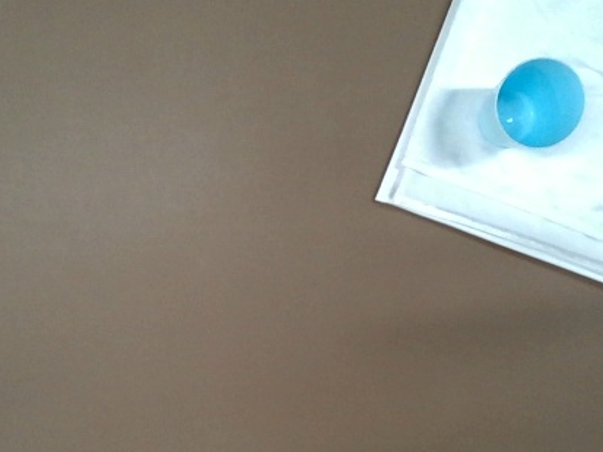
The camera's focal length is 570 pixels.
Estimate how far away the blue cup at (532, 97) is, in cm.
51.7
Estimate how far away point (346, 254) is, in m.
0.585
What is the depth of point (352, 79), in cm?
56.0
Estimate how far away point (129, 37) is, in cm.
56.0
